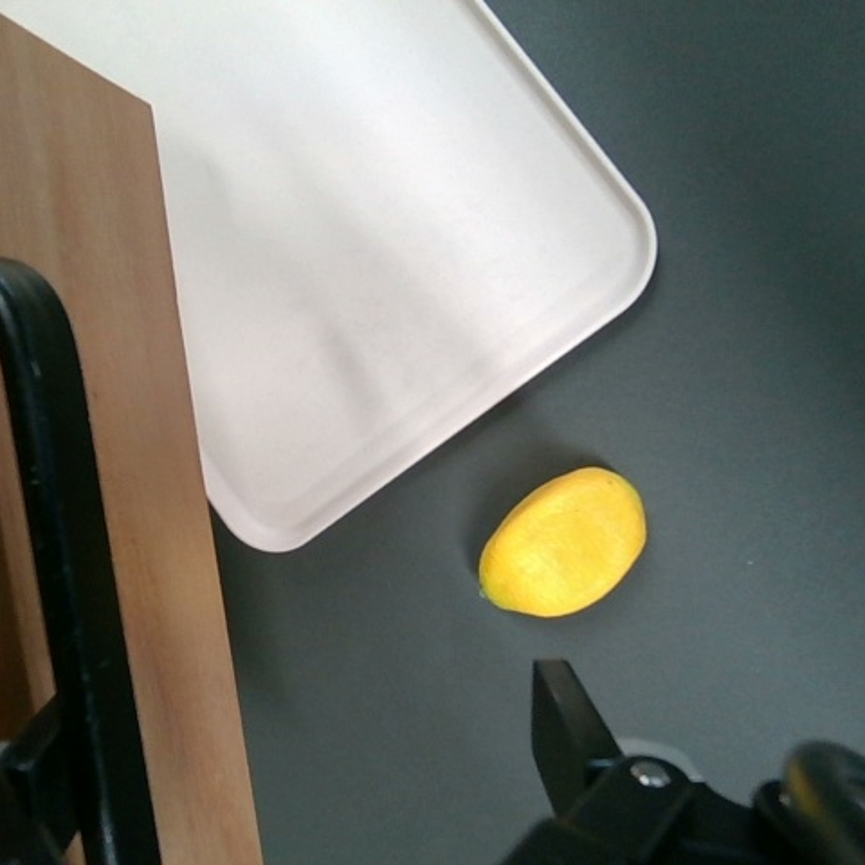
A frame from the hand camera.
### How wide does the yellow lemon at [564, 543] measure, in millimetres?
55 millimetres

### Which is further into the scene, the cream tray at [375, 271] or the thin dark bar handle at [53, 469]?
The cream tray

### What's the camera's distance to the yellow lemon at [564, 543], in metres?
0.311 metres

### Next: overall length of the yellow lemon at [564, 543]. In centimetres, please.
8.1 centimetres

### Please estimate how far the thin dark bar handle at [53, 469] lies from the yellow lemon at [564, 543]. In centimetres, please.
24.8 centimetres

